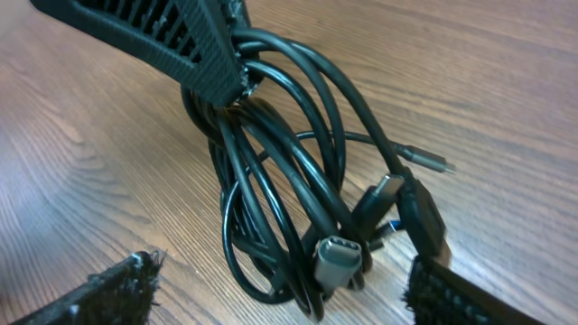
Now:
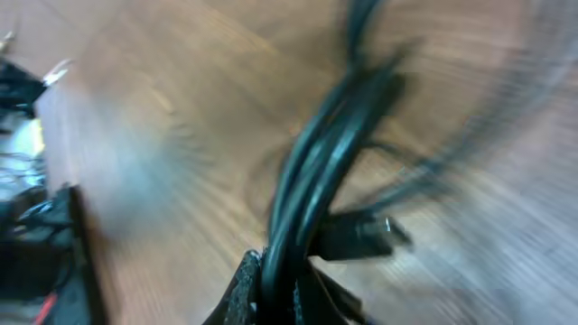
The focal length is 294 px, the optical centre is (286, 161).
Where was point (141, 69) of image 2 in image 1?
[41, 94]
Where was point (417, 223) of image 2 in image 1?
hidden
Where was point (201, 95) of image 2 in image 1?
[114, 123]
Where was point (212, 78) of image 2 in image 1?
[126, 105]
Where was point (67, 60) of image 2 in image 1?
out of view
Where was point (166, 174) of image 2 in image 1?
[74, 211]
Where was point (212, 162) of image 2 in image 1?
[127, 195]
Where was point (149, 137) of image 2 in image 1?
[52, 171]
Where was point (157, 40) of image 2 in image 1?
[61, 63]
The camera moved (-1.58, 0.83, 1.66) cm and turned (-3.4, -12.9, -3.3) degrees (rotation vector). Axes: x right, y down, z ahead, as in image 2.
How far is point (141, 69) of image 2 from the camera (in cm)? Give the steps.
Same point in image 1: (41, 94)
Lens distortion: small
Without the rotation = (41, 94) rotated by (3.4, 12.9, 3.3) degrees = (138, 75)
Parallax in y = 75 - 69 = 6 px, too small to triangulate
Depth by eye ≈ 53.3 cm
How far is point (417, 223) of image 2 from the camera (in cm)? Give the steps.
Same point in image 1: hidden, so can't triangulate
Depth by eye ≈ 23.1 cm
